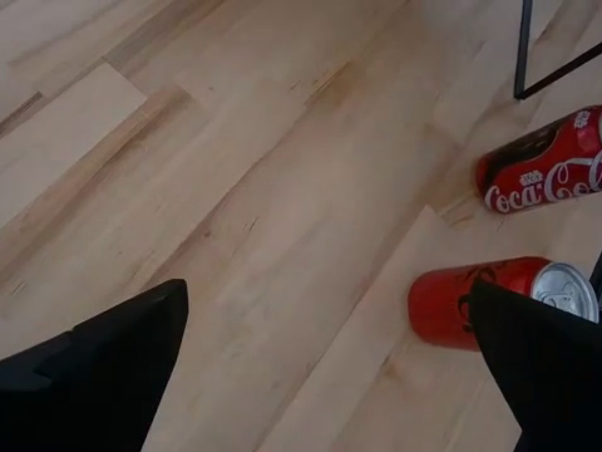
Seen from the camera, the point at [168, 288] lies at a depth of 3.8 in.
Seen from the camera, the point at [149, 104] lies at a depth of 12.1 in.
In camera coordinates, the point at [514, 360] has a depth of 3.5 in.
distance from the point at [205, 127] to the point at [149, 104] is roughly 1.7 in
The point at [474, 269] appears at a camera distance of 11.4 in.
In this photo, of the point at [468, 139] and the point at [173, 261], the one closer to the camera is the point at [173, 261].
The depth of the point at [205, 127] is 12.6 in.
